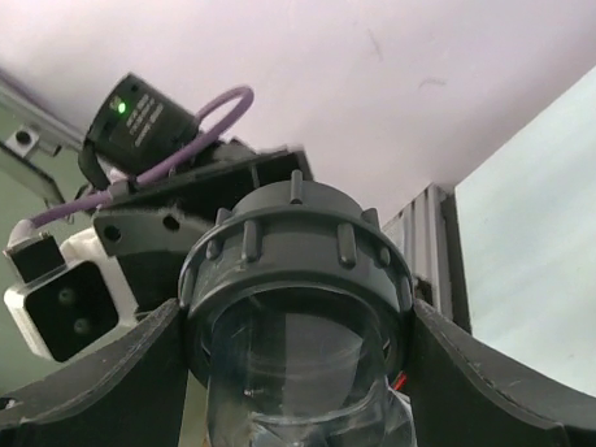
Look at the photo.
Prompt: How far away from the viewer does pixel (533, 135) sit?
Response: 646 mm

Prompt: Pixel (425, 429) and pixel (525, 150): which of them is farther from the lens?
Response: Pixel (525, 150)

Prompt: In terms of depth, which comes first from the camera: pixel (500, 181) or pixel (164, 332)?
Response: Pixel (164, 332)

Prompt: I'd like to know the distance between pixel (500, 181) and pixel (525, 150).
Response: 49 mm

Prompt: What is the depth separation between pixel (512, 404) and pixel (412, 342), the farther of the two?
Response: 61 mm

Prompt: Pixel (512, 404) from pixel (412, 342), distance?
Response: 61 mm

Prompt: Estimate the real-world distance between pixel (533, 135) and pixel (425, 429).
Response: 614 mm

